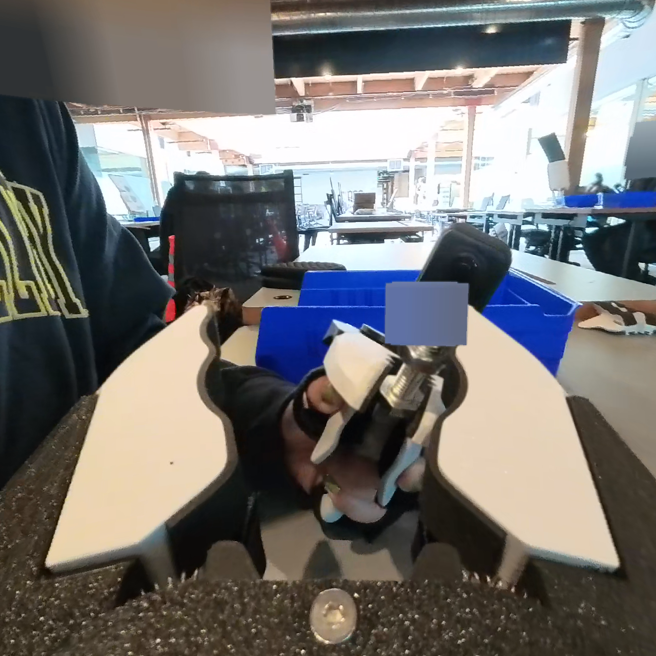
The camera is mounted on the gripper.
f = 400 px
> Is it the point at (453,48) or the point at (237,569) that's closer to the camera?
The point at (237,569)
> How far does the camera sit from the point at (365,11), in cm?
407.6 centimeters
> Is the point at (546,490) more distant from the camera than 10 centimeters?
No
